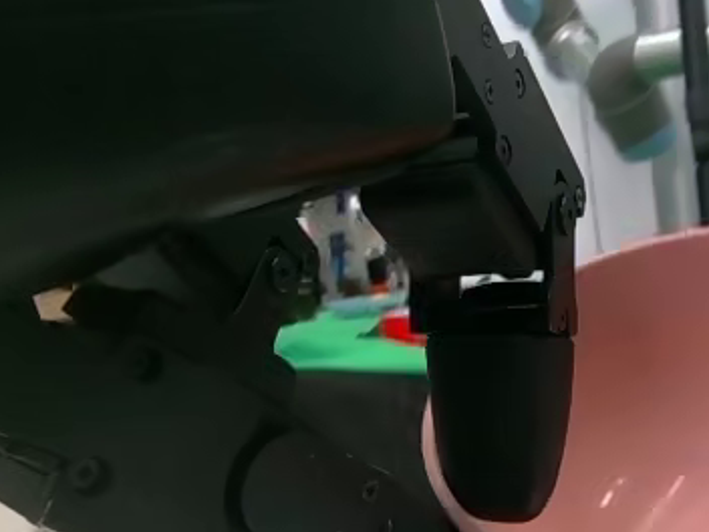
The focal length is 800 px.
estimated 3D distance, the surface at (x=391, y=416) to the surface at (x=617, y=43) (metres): 0.75
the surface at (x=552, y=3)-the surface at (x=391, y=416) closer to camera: surface at (x=391, y=416)
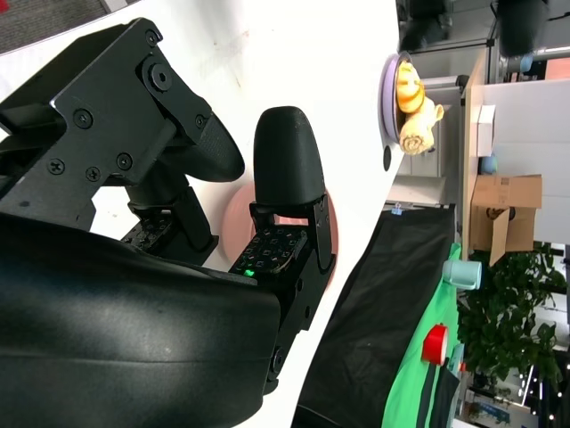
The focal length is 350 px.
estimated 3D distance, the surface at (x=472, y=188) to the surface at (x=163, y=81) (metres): 1.97
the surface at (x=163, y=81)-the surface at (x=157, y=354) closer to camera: surface at (x=157, y=354)
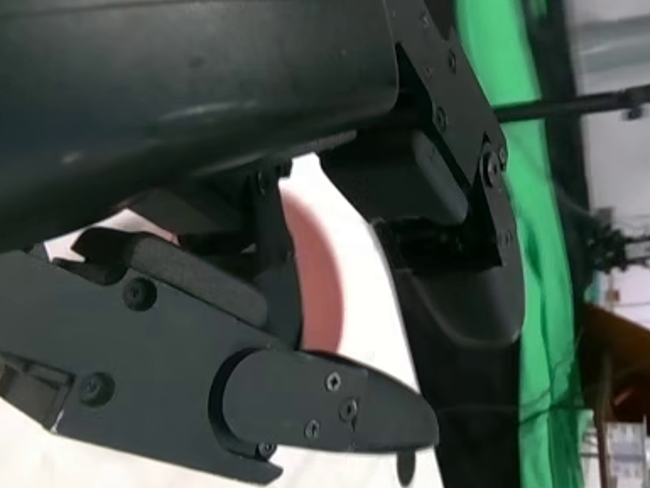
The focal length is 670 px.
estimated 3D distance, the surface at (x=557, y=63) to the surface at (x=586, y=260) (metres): 0.39
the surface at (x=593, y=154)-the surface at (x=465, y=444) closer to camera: surface at (x=465, y=444)
